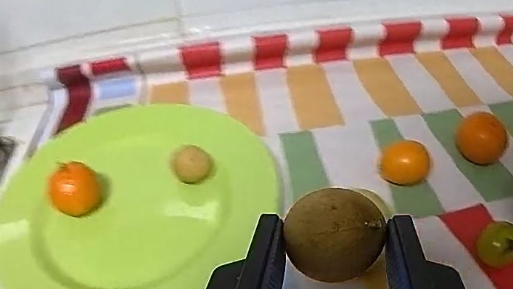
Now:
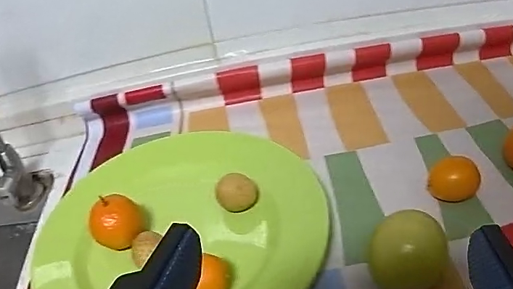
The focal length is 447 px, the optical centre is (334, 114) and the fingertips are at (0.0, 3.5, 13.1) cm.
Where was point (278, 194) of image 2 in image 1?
[232, 168]
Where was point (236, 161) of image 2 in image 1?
[193, 134]
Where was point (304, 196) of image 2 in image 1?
[256, 171]
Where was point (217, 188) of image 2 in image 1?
[173, 159]
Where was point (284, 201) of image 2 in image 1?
[236, 175]
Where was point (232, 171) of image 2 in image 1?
[189, 143]
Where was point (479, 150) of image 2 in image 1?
[432, 136]
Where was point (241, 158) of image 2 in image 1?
[198, 131]
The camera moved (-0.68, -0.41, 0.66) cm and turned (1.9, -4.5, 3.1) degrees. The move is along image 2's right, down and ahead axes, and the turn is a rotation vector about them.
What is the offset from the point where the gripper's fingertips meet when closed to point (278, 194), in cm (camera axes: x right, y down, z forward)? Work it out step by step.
In image 1: (232, 168)
Lens distortion: small
Corrected for the turn = (232, 168) rotated by (-1.9, 4.5, -3.1) degrees = (271, 187)
Disparity in x = 271 - 278 = -7 px, too small to triangulate
Depth by eye: about 31.6 cm
Right of the camera: about -4.0 cm
Down from the camera: about 5.8 cm
Offset = (right, down, depth) - fingertips = (-4.0, 5.8, 31.6) - (0.0, 3.5, 13.1) = (-4.0, 2.3, 18.5) cm
Would closing now pinch that exact spot? no
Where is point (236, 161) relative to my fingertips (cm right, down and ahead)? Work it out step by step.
In image 1: (193, 134)
Lens distortion: small
Corrected for the turn = (193, 134) rotated by (-1.9, 4.5, -3.1) degrees = (232, 155)
Disparity in y = 155 - 161 = -6 px, too small to triangulate
Depth by eye: about 34.9 cm
Right of the camera: about -7.8 cm
Down from the camera: about 3.7 cm
Offset = (right, down, depth) - fingertips = (-7.8, 3.7, 34.9) - (0.0, 3.5, 13.1) = (-7.8, 0.2, 21.8) cm
Would closing now pinch that exact spot? no
